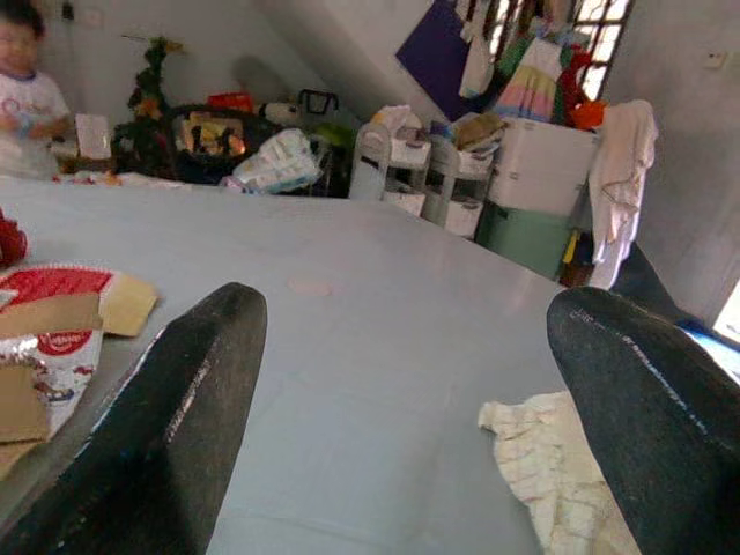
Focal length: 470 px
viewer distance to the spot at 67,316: 0.30 meters
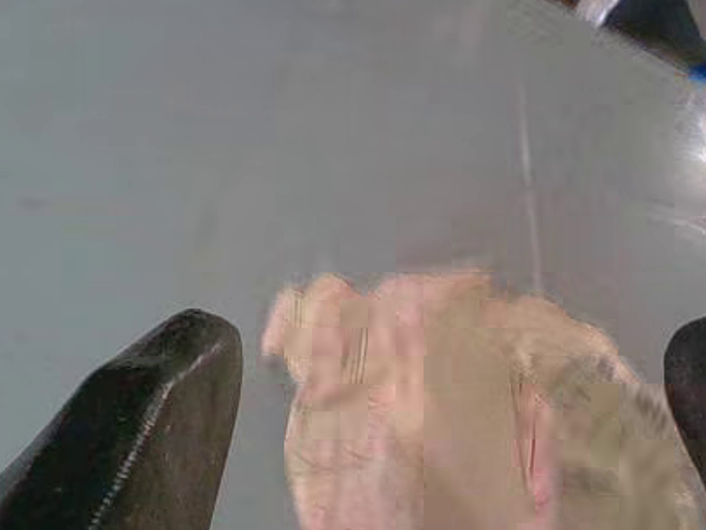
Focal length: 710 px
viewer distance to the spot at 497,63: 0.36 meters
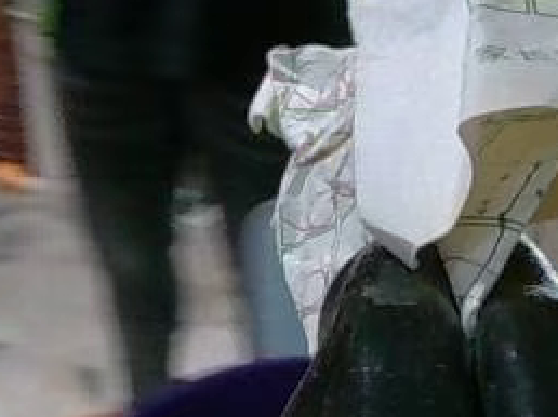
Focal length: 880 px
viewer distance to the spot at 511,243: 0.08 meters
